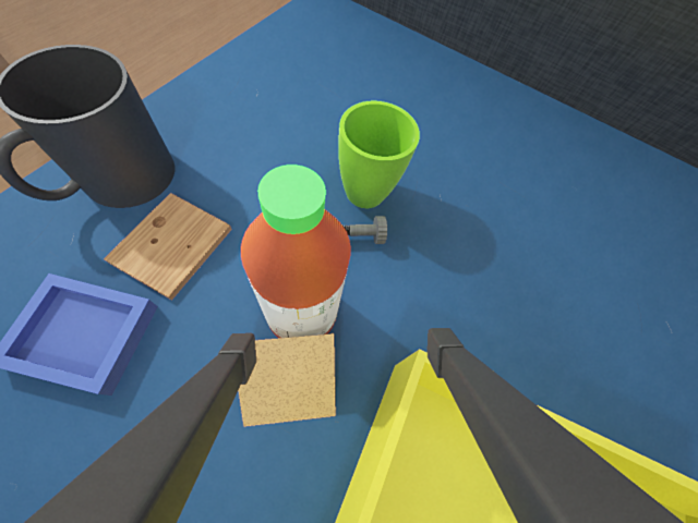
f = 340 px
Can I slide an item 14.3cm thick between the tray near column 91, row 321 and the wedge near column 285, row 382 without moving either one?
No.
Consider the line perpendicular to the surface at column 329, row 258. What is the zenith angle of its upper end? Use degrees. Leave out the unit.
62
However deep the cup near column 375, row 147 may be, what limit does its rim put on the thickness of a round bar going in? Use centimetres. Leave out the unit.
6.4
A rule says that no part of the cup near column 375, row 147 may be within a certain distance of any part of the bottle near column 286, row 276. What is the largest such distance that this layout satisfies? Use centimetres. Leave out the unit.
8.6
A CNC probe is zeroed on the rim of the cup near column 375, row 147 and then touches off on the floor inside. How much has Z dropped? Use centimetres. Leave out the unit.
9.0
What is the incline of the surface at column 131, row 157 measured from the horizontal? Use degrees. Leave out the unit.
90
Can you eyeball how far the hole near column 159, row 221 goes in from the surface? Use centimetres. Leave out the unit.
0.7
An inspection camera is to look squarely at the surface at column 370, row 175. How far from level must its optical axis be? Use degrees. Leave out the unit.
4
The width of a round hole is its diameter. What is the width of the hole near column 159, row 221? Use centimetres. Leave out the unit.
1.3
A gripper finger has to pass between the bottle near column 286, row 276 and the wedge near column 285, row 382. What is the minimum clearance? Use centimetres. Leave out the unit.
0.5
